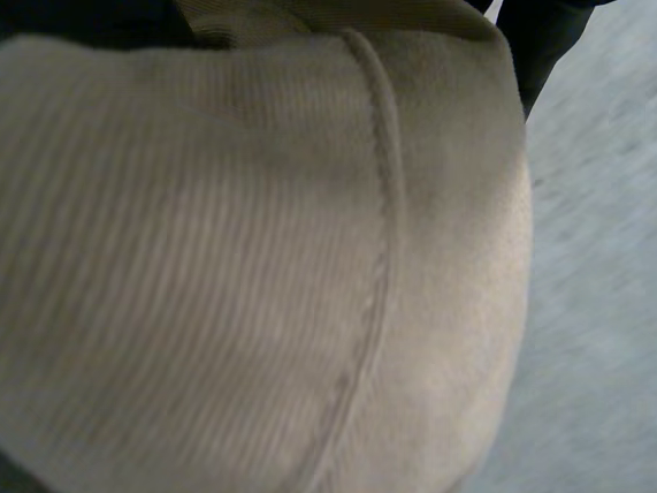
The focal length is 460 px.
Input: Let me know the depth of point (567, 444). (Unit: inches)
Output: approx. 19.0 inches
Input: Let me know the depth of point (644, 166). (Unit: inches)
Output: approx. 19.8 inches
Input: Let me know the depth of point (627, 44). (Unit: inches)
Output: approx. 19.9 inches
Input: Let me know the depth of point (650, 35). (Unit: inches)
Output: approx. 20.0 inches
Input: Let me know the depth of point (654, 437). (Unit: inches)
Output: approx. 19.3 inches
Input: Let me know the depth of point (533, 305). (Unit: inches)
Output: approx. 19.1 inches
